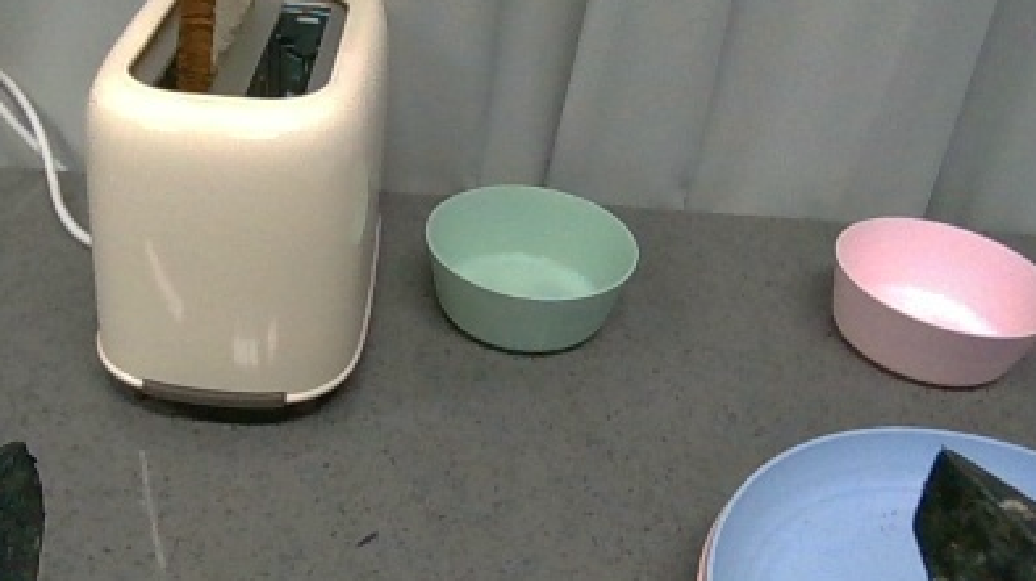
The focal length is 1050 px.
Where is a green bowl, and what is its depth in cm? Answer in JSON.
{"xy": [529, 261], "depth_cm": 64.4}
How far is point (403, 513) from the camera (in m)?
0.470
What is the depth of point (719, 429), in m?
0.532
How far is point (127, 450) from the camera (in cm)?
49.6
